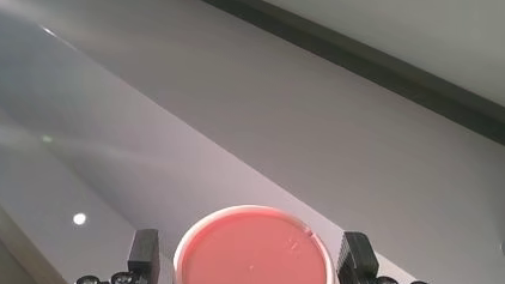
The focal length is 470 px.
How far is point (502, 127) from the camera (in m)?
0.860
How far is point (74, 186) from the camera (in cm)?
149.7
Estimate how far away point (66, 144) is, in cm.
142.4
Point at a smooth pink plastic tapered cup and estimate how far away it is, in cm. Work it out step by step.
Position in the image: (254, 277)
Edges: (174, 277), (333, 272)
Span in the image = sqrt((333 - 174)**2 + (277 - 272)**2) = 159 px
True span ~ 5.4 cm
Depth = focal length * true span / span in the image = 470 * 5.4 / 159 = 16.0 cm
